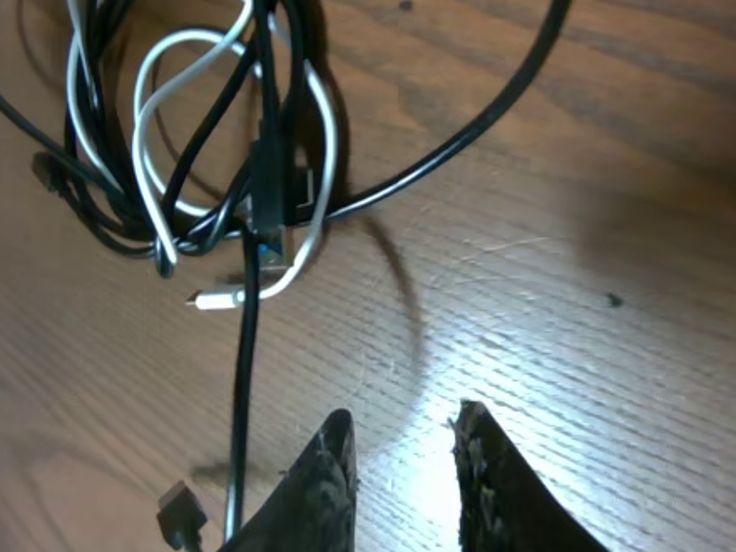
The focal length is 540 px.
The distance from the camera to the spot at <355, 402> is 18 centimeters.
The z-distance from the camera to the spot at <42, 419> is 28 centimeters.
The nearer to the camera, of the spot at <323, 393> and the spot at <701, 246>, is the spot at <701, 246>.
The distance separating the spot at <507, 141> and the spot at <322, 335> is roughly 9 centimeters.
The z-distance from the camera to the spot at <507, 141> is 15 centimeters.
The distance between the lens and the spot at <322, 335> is 19 centimeters.
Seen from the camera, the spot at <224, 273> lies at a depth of 20 centimeters.
